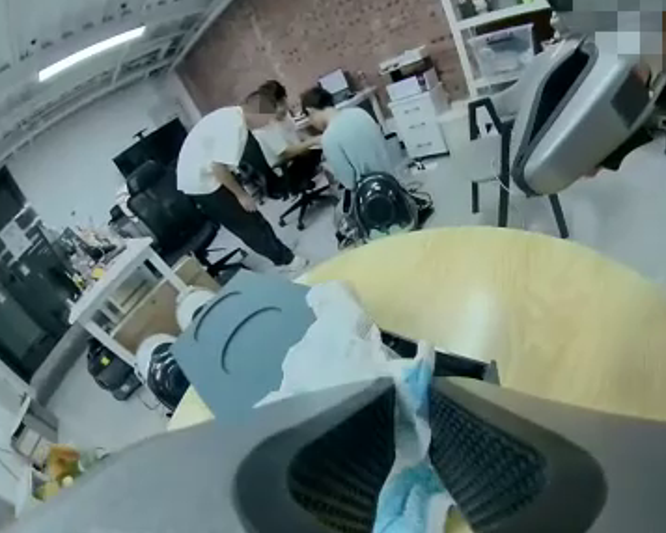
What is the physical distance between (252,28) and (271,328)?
160.97 inches

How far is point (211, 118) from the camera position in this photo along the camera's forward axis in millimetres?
1617

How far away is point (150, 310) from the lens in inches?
63.40

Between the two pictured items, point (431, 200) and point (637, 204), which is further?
point (431, 200)

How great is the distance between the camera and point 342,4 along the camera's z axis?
2177 millimetres

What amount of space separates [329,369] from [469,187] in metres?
1.952

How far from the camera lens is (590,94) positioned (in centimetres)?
8.0

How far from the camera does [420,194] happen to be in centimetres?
193.2

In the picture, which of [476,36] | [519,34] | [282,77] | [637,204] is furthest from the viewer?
[282,77]

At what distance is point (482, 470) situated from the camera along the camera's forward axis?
0.072 meters

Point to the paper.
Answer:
(411, 472)

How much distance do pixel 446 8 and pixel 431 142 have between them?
1.116 metres

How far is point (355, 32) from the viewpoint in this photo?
91.60 inches

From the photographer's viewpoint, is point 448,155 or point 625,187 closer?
point 625,187

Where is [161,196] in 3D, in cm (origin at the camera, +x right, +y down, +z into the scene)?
(-147.0, -55.6, 228.0)

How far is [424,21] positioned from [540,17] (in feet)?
3.715

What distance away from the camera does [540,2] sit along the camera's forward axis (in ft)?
3.160

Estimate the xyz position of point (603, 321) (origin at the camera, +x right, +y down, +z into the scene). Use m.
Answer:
(0.218, 0.052, 0.164)
